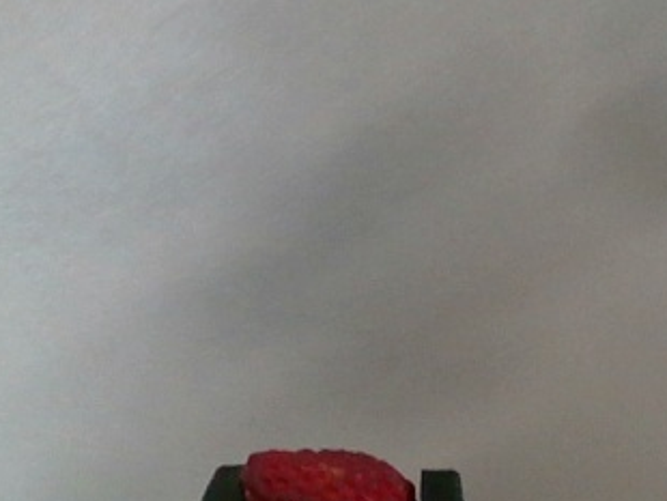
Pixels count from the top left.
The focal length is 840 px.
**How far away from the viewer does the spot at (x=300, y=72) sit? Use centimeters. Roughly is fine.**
The camera is 24 cm from the spot at (x=300, y=72).

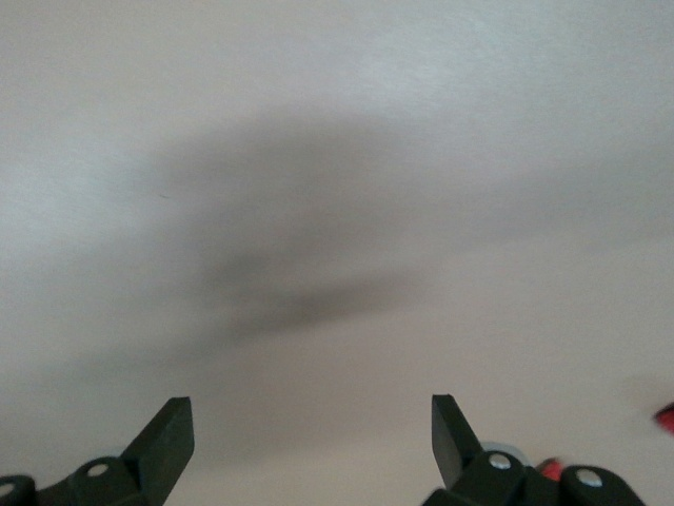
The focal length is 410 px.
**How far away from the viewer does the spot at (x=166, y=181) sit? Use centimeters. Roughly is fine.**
The camera is 27 cm from the spot at (x=166, y=181).

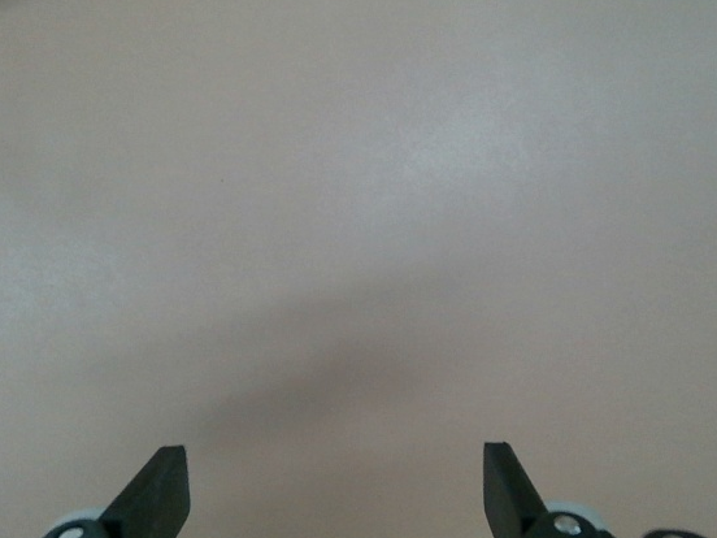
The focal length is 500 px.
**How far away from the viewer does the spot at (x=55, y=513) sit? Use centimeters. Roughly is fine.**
The camera is 64 cm from the spot at (x=55, y=513).

